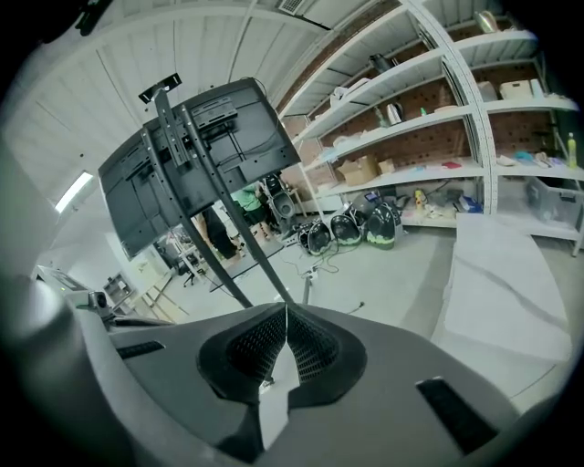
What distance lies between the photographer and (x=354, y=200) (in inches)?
61.28

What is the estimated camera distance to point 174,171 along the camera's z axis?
20.27 inches

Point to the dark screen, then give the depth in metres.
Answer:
[246, 128], 0.607 metres

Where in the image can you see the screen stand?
(191, 150)

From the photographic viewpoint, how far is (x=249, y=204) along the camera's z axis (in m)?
2.491

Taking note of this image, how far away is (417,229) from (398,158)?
2.950ft

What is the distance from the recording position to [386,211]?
109.2cm

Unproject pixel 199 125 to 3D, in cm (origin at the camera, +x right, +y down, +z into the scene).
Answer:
(-42.4, -50.8, 47.2)

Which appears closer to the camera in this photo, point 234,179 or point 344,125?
point 234,179

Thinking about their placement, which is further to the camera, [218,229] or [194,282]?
[194,282]

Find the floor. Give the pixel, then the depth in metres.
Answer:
(402, 274), 0.854 metres

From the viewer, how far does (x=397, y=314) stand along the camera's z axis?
0.640 metres

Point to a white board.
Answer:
[502,283]

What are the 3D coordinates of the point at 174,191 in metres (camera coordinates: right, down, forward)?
(-0.504, -0.187, 0.483)

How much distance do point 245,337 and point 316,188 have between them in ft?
8.990

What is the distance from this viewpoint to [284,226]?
260.8cm

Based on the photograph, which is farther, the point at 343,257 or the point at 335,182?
the point at 335,182

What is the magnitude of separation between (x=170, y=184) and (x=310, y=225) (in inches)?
57.61

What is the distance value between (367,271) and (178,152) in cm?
149.6

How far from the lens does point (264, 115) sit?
0.620 meters

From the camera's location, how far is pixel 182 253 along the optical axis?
2236 millimetres
